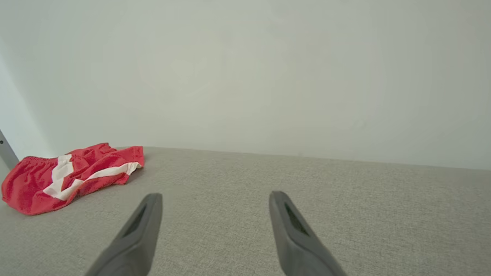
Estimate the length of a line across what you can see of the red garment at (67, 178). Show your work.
True size ≈ 23.2 cm
Edges: (2, 190), (143, 165)
Size in the image = √((143 - 2)² + (190 - 165)²) = 143 px
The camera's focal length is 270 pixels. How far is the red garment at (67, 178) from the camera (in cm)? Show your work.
Depth = focal length × true size / size in the image = 270 × 23.2 / 143 = 43.8 cm
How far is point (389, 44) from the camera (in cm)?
40.7
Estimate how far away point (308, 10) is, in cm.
43.7
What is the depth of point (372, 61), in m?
0.428
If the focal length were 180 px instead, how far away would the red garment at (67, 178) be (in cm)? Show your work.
Depth = focal length × true size / size in the image = 180 × 23.2 / 143 = 29.2 cm
